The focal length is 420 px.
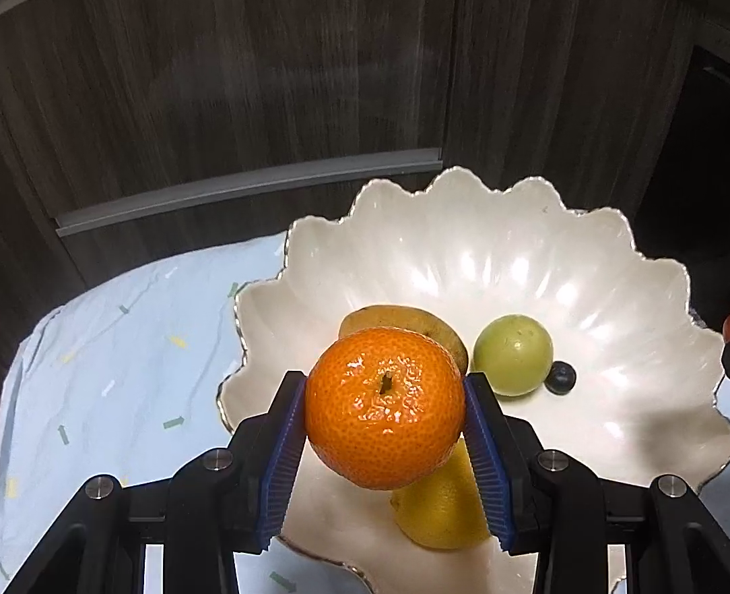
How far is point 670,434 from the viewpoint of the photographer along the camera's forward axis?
0.183 m

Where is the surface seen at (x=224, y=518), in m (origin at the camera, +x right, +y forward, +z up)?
(-0.026, 0.066, -0.041)

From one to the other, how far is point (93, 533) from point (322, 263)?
21.6 centimetres

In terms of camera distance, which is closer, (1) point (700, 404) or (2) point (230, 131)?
(1) point (700, 404)

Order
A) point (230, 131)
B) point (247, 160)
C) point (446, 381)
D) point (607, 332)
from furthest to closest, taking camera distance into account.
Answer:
1. point (247, 160)
2. point (230, 131)
3. point (607, 332)
4. point (446, 381)

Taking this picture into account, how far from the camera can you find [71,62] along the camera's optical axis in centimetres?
32.9

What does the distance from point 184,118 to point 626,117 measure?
25.92 inches

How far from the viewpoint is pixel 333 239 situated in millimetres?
263

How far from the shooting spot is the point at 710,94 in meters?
0.394

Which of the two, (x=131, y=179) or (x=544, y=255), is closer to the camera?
(x=544, y=255)

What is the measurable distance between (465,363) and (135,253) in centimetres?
52.5

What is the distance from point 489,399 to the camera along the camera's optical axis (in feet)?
0.333

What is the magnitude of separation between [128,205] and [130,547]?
543 mm

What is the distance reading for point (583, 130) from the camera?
544mm

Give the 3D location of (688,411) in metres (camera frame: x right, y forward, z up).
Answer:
(0.185, 0.179, -0.069)

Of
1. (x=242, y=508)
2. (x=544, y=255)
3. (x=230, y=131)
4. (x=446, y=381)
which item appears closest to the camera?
(x=242, y=508)

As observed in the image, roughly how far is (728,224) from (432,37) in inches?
20.12

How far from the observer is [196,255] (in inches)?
13.14

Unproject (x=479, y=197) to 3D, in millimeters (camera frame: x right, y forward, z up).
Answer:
(82, 285, 71)

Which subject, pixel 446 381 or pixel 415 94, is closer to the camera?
pixel 446 381

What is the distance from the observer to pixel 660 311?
0.725 feet

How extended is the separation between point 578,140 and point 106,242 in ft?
2.427

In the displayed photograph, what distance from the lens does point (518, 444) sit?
0.083 m
